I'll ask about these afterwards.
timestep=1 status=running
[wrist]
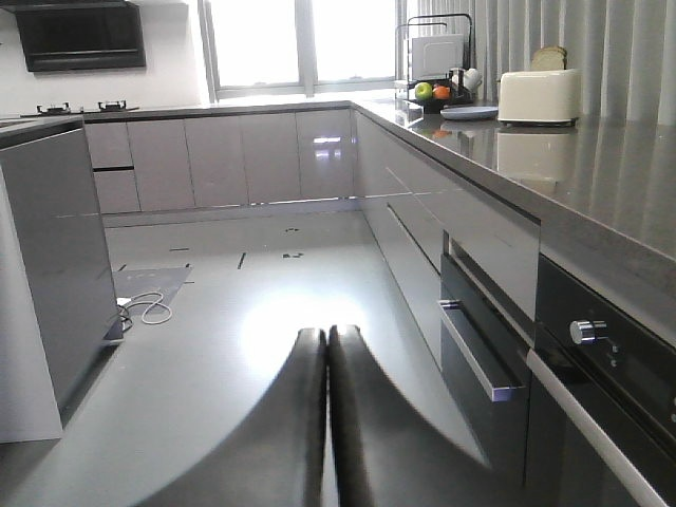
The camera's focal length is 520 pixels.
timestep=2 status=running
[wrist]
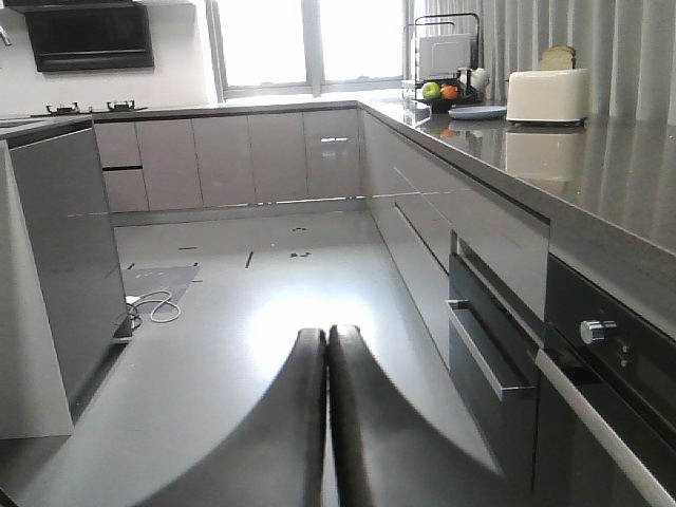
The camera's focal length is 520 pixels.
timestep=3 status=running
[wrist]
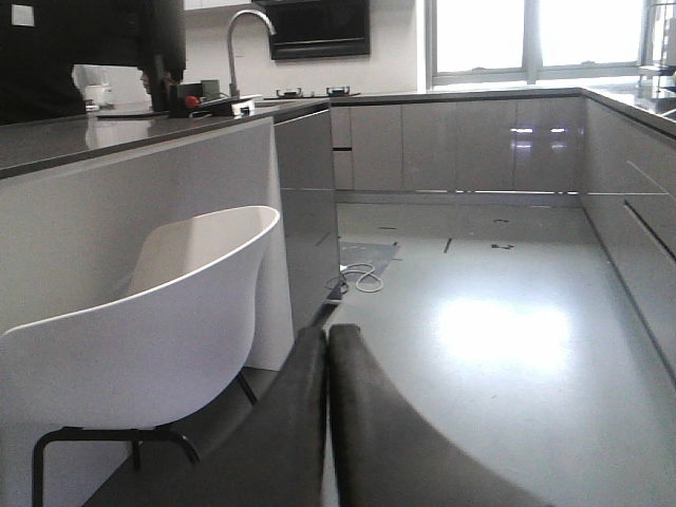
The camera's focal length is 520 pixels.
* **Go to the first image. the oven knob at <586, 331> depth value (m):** 0.7
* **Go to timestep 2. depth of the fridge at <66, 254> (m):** 1.7
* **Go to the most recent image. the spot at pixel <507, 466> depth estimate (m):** 1.4
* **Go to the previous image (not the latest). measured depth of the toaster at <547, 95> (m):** 1.5
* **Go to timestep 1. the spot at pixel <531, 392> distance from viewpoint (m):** 1.0
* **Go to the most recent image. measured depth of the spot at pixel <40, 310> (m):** 1.0
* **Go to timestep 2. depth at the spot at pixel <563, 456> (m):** 0.9
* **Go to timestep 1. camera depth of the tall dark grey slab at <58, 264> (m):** 1.7
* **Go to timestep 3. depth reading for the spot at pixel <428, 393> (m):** 1.7
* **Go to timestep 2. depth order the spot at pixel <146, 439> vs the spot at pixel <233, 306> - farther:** spot at pixel <233, 306>
